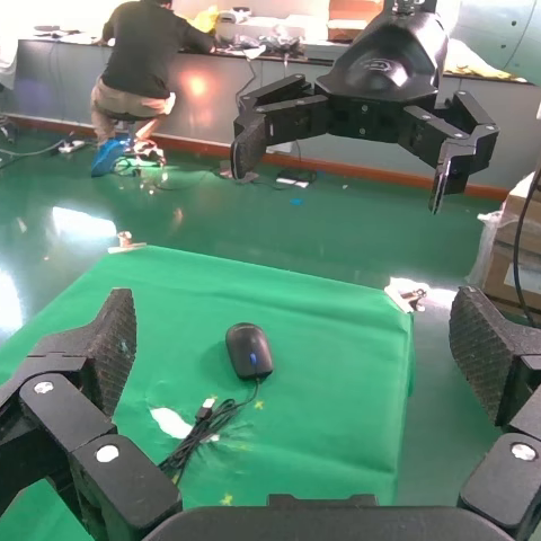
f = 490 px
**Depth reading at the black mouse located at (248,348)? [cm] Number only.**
69.8

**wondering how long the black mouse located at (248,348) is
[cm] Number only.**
8.9

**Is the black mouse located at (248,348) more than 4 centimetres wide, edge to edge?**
yes

